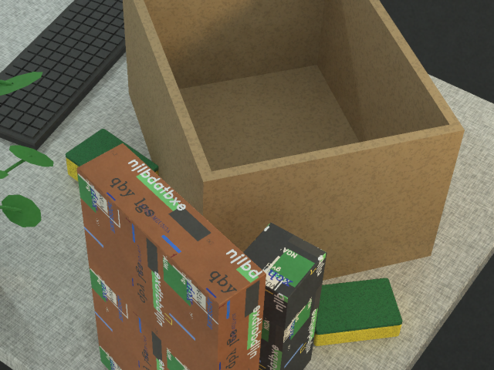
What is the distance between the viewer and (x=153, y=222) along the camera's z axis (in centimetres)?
86.4

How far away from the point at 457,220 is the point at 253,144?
0.296 metres

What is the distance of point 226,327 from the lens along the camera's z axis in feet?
2.754

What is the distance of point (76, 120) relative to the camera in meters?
1.410

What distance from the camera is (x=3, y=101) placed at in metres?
1.407

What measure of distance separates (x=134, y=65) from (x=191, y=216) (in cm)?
51.8

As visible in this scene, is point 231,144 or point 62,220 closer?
point 62,220

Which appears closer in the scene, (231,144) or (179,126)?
(179,126)

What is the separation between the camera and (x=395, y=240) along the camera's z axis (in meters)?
1.214

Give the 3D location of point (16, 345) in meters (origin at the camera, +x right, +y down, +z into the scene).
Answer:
(-0.265, 0.185, 1.148)

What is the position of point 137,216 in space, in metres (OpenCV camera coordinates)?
(-0.096, 0.028, 0.868)

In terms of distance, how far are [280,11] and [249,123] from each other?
0.164 m

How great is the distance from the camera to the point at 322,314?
115.7 centimetres

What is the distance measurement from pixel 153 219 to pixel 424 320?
0.459m

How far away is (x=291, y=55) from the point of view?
4.850 ft

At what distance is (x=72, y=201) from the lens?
51.34 inches

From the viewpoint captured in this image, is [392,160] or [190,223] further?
[392,160]
